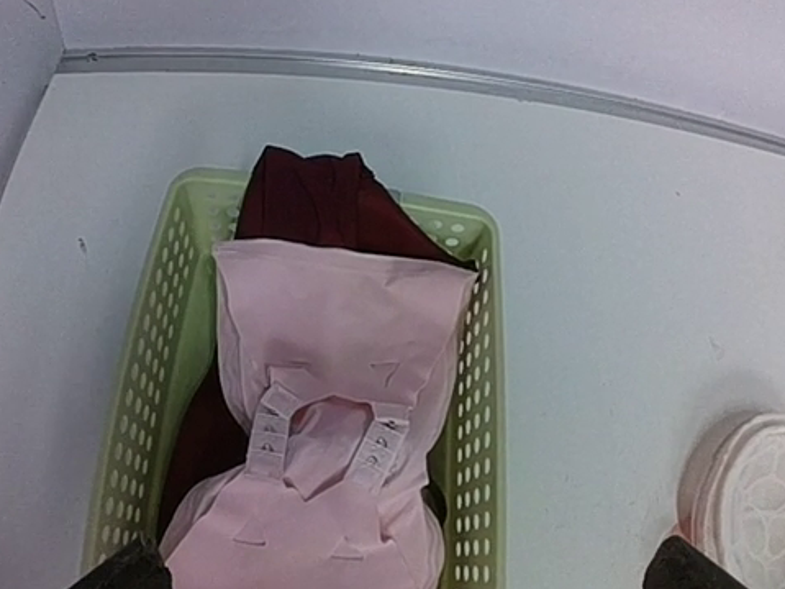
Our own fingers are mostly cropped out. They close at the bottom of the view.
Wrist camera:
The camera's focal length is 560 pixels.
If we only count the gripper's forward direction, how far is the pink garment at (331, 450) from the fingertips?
5.9 in

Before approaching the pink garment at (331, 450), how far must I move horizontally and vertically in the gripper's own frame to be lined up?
1.6 in to the left; 3.9 in down

